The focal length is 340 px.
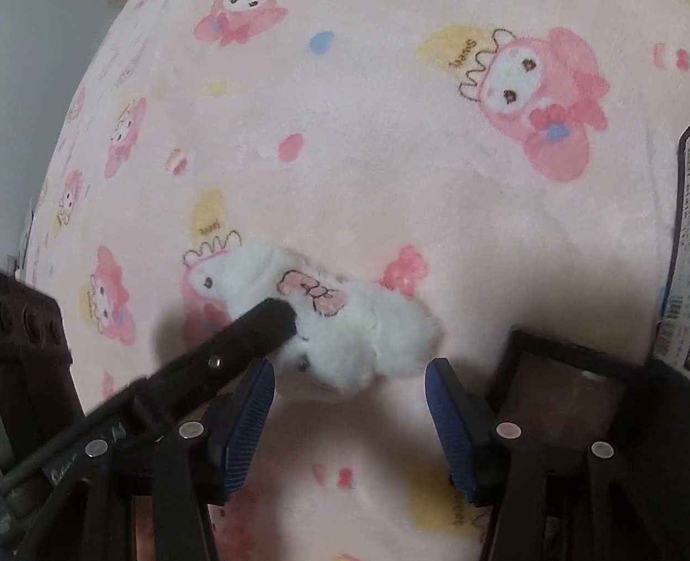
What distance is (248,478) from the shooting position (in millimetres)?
172

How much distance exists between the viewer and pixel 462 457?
74 mm

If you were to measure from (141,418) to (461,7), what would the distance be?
9.31 inches

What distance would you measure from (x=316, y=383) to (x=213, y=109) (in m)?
0.189

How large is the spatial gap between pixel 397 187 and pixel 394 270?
0.037m

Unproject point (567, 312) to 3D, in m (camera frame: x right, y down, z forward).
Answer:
(0.087, 0.013, 0.112)

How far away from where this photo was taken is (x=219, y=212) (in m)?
0.192

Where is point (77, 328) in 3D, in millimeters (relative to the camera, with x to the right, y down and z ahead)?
(-281, 52, 273)

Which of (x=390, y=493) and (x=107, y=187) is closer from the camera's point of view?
(x=390, y=493)

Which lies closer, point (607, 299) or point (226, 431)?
point (226, 431)

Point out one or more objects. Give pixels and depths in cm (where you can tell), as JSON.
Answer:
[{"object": "small black-framed clear case", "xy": [563, 384]}, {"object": "plush", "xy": [354, 323], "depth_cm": 14.4}]

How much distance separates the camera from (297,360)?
0.145 metres

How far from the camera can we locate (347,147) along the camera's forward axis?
0.157 metres

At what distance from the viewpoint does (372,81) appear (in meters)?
0.154

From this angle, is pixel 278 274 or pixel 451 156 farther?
pixel 278 274

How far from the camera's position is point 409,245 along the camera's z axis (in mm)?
142

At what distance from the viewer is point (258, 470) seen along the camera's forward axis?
0.169 meters

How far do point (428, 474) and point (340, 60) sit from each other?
218mm
